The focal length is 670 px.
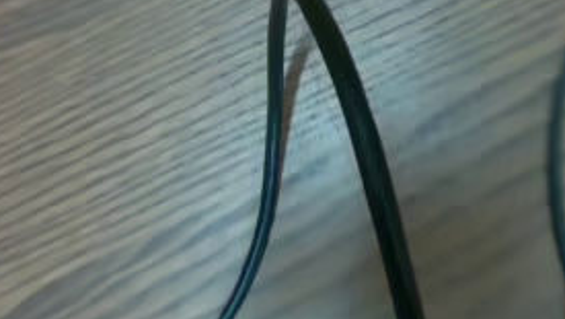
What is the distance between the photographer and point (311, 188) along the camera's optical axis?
23.3 centimetres

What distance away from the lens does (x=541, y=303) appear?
21.9 centimetres

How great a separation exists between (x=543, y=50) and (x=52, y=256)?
0.188 meters

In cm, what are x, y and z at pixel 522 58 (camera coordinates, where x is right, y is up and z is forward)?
(8.2, 3.4, 22.2)

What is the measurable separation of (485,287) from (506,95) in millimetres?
66

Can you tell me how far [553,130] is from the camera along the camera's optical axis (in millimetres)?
219

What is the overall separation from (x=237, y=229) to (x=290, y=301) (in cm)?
3.1

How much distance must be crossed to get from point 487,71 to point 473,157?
1.18 inches

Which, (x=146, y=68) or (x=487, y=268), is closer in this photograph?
(x=487, y=268)

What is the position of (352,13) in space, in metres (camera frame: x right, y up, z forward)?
(0.025, 0.051, 0.232)

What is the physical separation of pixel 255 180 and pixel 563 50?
115 mm

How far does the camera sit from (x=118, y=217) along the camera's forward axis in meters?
0.245

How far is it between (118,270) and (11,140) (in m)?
0.062

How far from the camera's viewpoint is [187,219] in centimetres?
24.1

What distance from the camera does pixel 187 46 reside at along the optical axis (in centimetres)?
24.2

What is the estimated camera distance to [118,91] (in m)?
0.246

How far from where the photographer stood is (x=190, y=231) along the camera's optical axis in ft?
0.788

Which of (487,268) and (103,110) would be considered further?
(103,110)

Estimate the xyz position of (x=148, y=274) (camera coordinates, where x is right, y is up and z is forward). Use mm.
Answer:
(-47, -41, 243)

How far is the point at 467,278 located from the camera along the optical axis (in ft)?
0.732

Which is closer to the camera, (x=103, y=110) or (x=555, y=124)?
(x=555, y=124)
